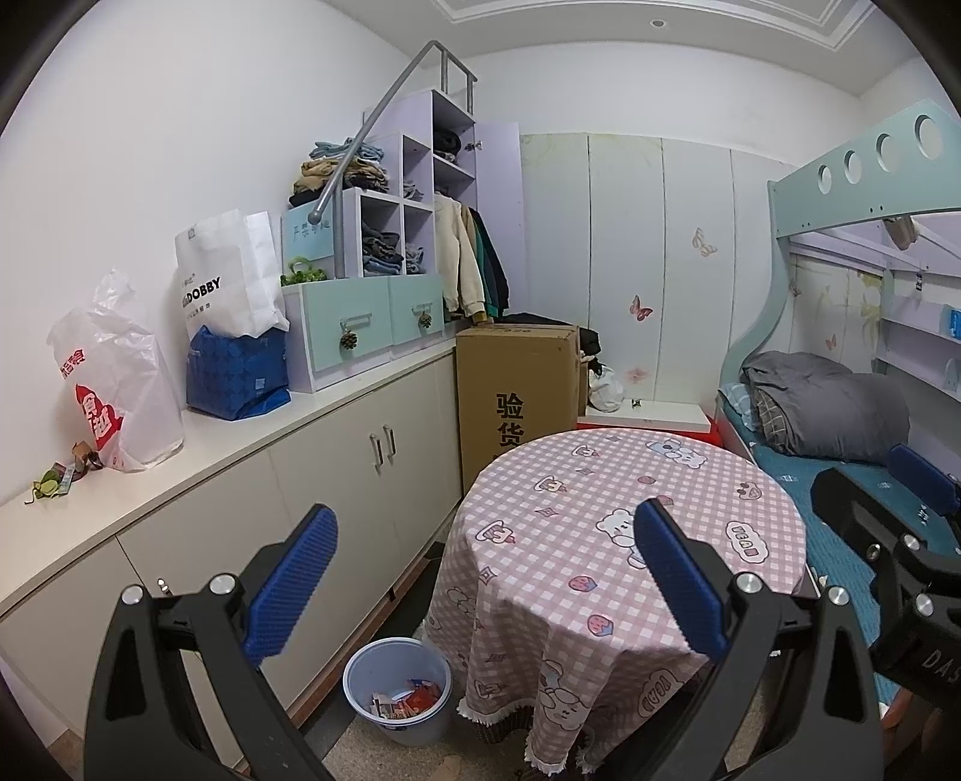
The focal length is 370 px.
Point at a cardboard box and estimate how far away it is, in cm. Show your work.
Position in the image: (518, 375)
Edge pixels: (459, 409), (578, 403)
Size in pixels = √((578 − 459)² + (409 − 403)²) = 119 px
Real size ≈ 47.1 cm
Depth = focal length × real size / size in pixels = 370 × 47.1 / 119 = 146.4 cm
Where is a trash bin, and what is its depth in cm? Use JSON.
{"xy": [382, 668], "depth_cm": 72.5}
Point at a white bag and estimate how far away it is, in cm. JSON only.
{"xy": [228, 264], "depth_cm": 67.0}
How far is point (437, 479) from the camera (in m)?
1.420
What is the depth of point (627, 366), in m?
1.882
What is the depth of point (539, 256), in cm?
186.2
